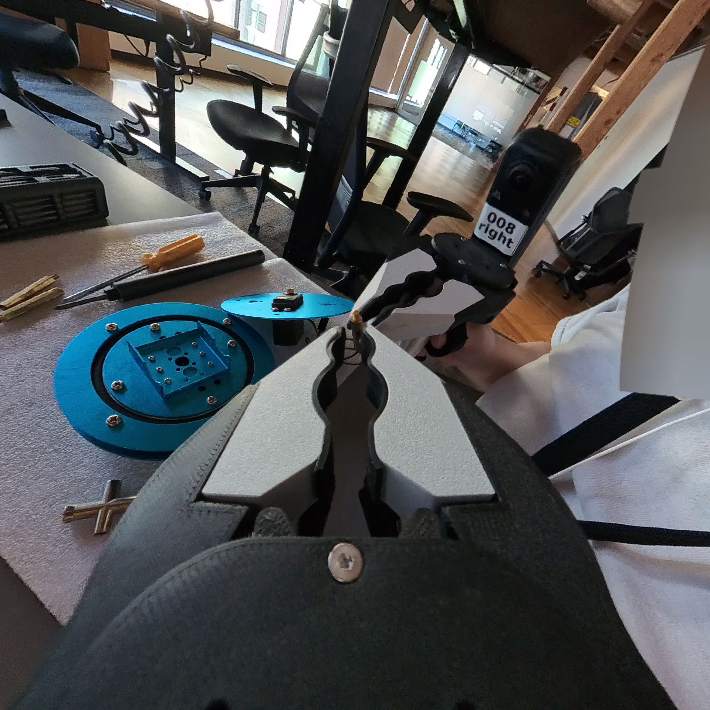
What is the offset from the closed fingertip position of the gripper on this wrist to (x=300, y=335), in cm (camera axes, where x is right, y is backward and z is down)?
(-5.0, -12.4, -0.4)

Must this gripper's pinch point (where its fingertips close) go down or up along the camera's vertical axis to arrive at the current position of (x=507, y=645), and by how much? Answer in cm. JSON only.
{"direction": "down", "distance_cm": 5.5}

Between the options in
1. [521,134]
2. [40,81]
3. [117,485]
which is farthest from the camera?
[40,81]

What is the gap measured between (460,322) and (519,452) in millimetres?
134

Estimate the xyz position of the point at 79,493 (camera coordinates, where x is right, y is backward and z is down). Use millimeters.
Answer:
(-147, -159, 74)

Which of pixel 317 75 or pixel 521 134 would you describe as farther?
pixel 317 75

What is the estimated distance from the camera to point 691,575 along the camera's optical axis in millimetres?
152

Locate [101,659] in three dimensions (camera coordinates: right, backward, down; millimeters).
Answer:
(-35, -41, 42)

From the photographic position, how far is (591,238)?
323.7cm

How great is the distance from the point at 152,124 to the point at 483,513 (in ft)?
10.309

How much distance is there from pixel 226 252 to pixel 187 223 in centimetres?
6.4

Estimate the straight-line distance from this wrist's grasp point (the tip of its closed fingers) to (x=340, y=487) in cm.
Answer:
12.9

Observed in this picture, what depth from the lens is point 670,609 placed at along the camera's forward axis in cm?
14.9

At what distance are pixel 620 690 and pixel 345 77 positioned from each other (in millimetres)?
774

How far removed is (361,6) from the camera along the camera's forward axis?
1.652 feet

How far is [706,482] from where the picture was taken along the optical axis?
0.172m

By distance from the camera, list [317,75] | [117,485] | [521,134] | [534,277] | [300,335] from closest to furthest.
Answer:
1. [117,485]
2. [521,134]
3. [300,335]
4. [317,75]
5. [534,277]

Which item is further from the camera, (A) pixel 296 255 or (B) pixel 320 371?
(A) pixel 296 255

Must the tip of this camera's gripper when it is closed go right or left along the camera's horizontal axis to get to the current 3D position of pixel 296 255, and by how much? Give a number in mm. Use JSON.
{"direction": "left", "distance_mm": 161}

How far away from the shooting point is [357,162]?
854 mm

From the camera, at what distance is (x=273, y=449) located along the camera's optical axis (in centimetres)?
7.5

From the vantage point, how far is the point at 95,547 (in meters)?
0.148

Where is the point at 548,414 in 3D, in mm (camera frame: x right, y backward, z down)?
(197, -303, 61)

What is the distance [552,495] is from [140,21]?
1.956m

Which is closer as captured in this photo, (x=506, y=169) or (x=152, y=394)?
(x=152, y=394)

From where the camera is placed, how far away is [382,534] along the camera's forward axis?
204 mm

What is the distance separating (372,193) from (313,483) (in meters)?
3.498
